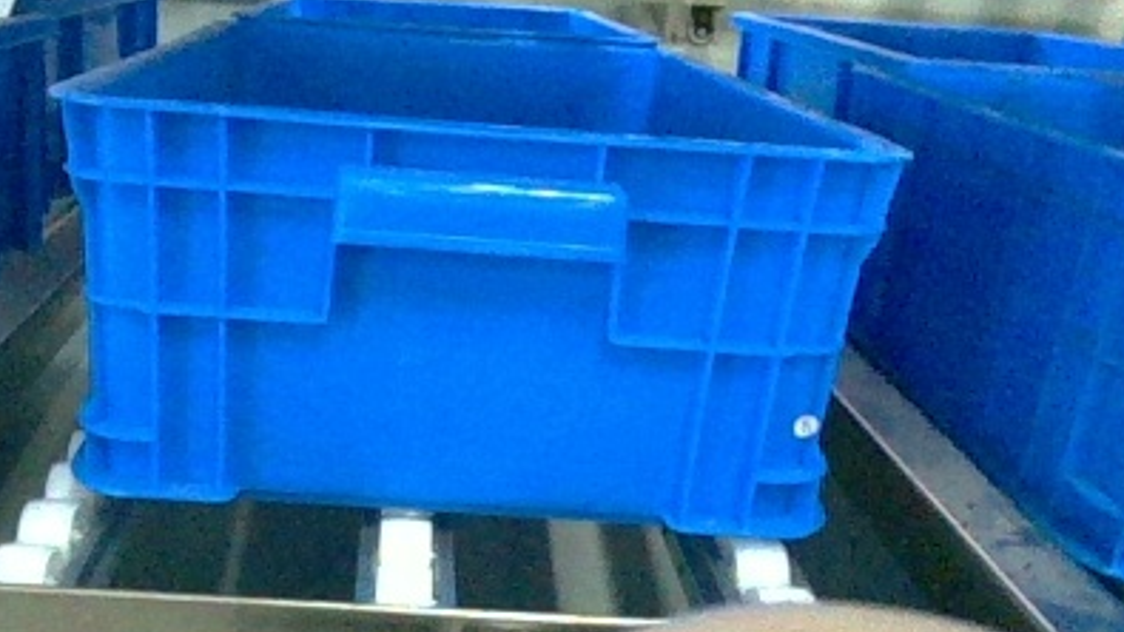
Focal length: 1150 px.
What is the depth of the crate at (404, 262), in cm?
43.1
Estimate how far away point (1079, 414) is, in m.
0.470
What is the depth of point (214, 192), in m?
0.413
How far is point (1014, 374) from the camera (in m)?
0.527
